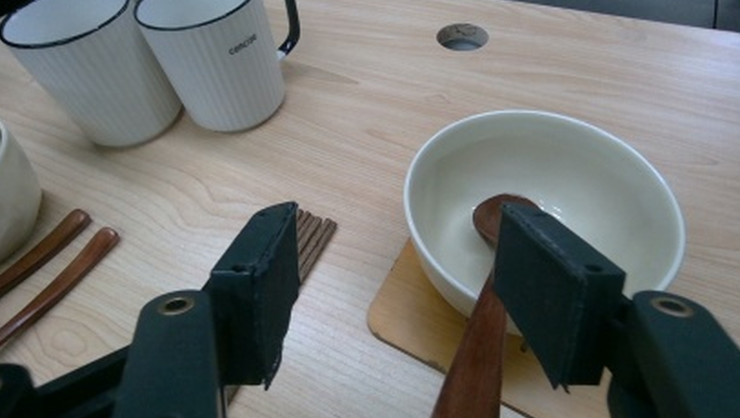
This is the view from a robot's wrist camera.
Relative to the camera, the point at 684,326 sits at a depth of 6.2cm.
In this photo, of the point at 55,288 and the point at 551,306, the more distant one is the point at 55,288.
The point at 357,218 is at a depth of 26.6cm.
The point at 193,89 and the point at 357,218 sit about 15.6cm from each other.
The range from the camera to the point at 193,89 is 28.8cm.
The point at 28,184 is at a depth of 25.8cm.
From the viewpoint of this photo, the point at 80,235 is 27.4cm away.
